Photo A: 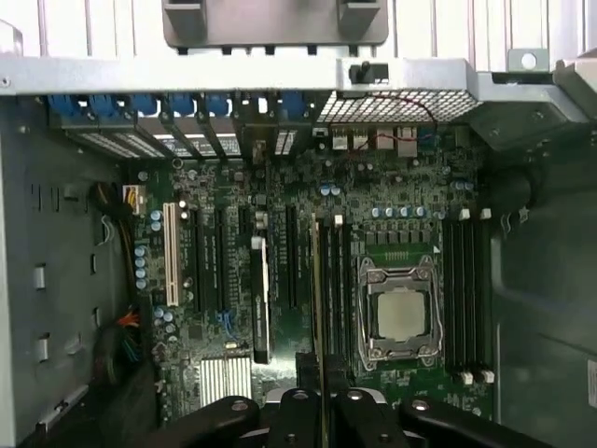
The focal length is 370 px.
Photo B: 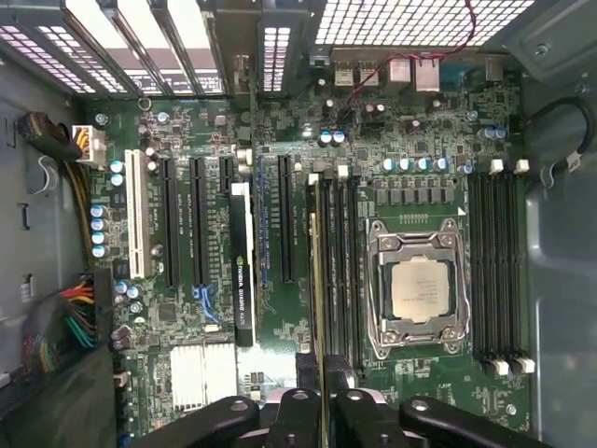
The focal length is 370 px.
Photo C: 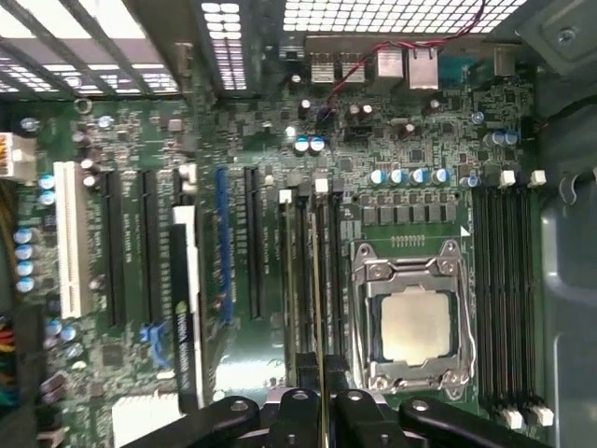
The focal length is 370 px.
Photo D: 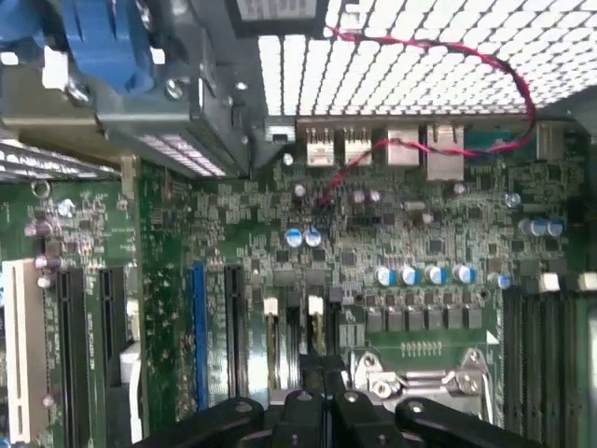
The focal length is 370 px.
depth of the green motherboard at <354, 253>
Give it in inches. 7.5 inches
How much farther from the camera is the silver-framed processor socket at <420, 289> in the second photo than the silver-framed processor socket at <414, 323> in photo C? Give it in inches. 1.7 inches
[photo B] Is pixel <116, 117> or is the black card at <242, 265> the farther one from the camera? pixel <116, 117>
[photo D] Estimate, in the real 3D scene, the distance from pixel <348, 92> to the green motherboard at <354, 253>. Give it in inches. 3.5 inches
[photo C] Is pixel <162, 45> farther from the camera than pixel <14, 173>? nope
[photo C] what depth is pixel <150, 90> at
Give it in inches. 8.1 inches
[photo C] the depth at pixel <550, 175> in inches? 9.1 inches
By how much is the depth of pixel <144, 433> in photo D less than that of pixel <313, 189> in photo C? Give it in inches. 4.0 inches
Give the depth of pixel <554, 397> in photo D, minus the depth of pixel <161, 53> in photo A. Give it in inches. -5.5 inches
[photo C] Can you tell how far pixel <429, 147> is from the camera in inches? 9.2 inches
